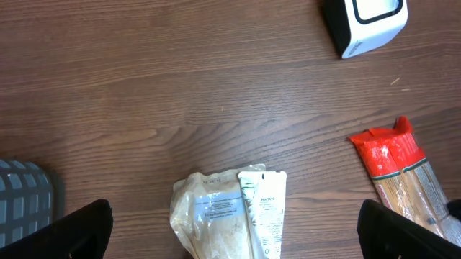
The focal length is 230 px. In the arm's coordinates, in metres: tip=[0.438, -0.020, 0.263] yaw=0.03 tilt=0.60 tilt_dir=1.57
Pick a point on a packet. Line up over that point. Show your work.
Packet: at (209, 223)
Going straight down, the gripper lands at: (227, 177)
Gap right in the image: about -0.025 m
Gap up in the image: about -0.061 m
Image right, in the arm's axes = (cos(yaw), sin(yaw)) = (cos(0.03), sin(0.03)) = (1.000, 0.030)
Image up, in the arm's axes = (-sin(yaw), cos(yaw)) = (-0.030, 1.000)
Move = gap right * image right + gap up * image up = -0.025 * (1.000, 0.030) + (-0.061) * (-0.030, 1.000) = (-0.023, -0.062) m
Target = tip + move = (0.438, -0.020) + (-0.023, -0.062) = (0.415, -0.082) m
Length of the move = sqrt((-0.023)^2 + (-0.062)^2) = 0.066 m
Lined up before moving (within 0.02 m)? 0.066 >= 0.02, so no
